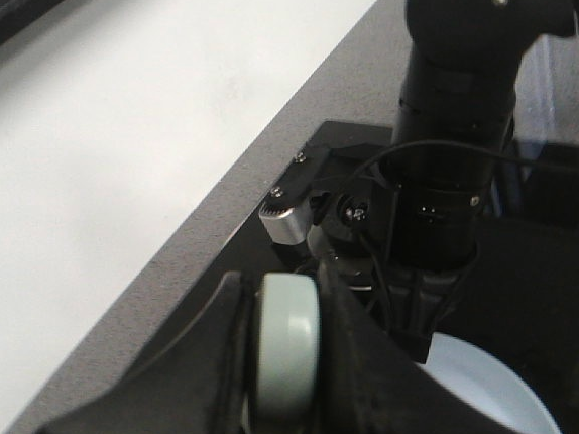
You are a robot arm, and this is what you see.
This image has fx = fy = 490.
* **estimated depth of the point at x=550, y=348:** 381 millimetres
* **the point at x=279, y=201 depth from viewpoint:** 283 millimetres
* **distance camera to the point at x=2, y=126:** 482 millimetres
